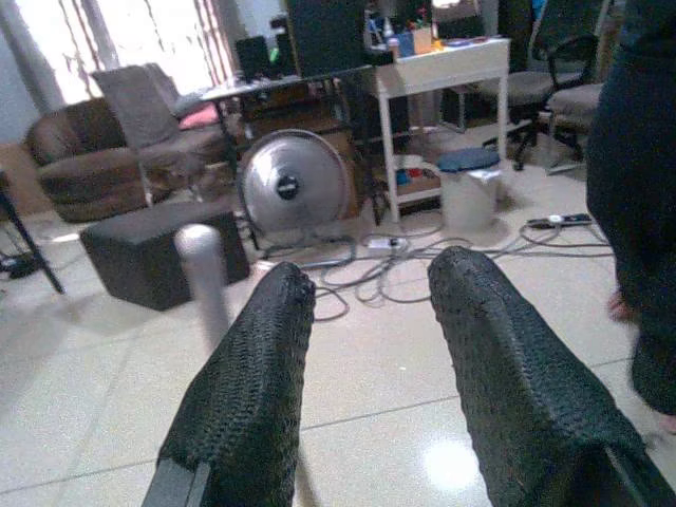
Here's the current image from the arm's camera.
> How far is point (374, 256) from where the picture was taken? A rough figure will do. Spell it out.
One hundred sixty-two centimetres
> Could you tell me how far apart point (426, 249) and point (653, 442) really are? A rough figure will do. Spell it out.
Ninety centimetres
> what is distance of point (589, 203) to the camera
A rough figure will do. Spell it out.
Eighty-nine centimetres
